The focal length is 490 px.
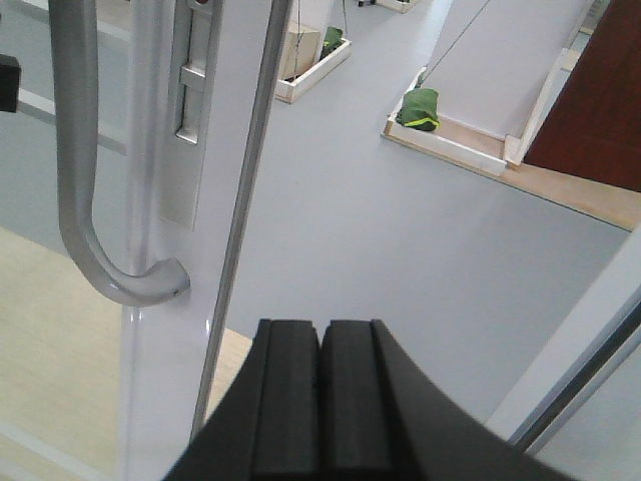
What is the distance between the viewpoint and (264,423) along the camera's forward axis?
7.9cm

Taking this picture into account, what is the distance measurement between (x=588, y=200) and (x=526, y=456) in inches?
107.00

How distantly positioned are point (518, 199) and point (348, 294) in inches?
46.98

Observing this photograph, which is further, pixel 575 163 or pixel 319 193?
pixel 575 163

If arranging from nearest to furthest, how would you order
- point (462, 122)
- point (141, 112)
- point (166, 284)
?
point (141, 112) < point (166, 284) < point (462, 122)

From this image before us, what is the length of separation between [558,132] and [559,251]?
0.800 meters

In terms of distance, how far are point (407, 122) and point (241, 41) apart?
2.277 m

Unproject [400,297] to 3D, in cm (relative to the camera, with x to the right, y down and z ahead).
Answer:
(26.5, 23.0, 157.1)

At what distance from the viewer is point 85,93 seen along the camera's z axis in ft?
0.779

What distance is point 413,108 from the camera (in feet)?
8.012

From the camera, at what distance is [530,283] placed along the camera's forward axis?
1800 millimetres

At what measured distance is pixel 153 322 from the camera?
0.393 m

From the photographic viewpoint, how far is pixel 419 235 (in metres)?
1.874

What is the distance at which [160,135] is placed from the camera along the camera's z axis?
11.73 inches

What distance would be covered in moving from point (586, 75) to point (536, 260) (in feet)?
3.390

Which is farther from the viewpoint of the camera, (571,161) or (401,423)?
(571,161)

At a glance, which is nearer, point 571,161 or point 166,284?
point 166,284

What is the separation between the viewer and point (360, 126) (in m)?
2.541

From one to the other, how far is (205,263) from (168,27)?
0.502ft

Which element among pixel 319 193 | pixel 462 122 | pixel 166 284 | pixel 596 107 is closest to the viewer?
pixel 166 284

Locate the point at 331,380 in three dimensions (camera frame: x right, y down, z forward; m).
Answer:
(0.003, 0.028, 0.090)

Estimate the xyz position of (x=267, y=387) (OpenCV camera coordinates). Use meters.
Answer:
(-0.009, 0.029, 0.088)

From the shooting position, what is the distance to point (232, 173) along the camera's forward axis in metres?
0.298
